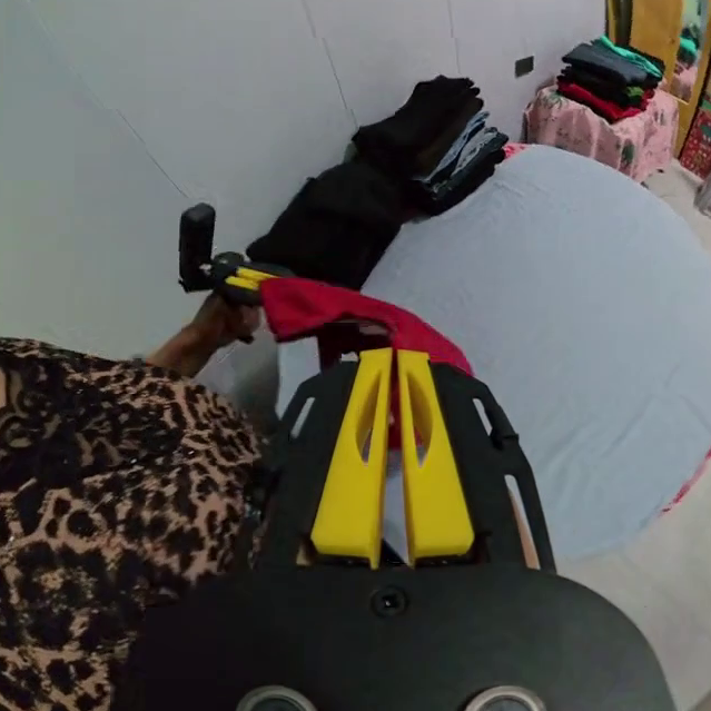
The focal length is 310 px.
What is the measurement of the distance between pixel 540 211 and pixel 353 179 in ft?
1.93

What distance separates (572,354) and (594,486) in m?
0.32

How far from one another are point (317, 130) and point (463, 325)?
81.0cm

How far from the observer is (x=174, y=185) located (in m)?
0.76

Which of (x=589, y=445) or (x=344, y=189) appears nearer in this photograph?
(x=589, y=445)

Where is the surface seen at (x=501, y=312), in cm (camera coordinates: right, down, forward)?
(37.3, -11.6, 74.7)

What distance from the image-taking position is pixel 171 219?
0.82 metres

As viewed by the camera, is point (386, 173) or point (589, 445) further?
point (386, 173)

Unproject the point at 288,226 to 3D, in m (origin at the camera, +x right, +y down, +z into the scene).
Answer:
(-0.204, -0.379, 0.882)

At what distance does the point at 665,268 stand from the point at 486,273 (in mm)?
549

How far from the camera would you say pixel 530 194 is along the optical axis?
33.70 inches

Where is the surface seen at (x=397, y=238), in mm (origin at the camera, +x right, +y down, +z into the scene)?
(131, -384, 983)

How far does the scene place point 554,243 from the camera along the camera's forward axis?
29.77 inches

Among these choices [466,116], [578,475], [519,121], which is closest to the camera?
[578,475]

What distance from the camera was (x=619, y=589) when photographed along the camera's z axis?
15.60 inches

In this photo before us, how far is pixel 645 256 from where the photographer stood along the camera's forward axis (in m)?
0.62

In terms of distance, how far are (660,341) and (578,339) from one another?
9.16 inches

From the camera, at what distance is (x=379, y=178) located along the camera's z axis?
0.85m

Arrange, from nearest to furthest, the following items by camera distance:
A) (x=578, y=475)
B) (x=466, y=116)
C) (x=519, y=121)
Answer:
(x=578, y=475), (x=466, y=116), (x=519, y=121)

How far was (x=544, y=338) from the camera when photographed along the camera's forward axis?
67.4cm

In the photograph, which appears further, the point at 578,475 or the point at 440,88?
the point at 440,88

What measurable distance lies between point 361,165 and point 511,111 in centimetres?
111.1

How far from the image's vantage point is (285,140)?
877 millimetres
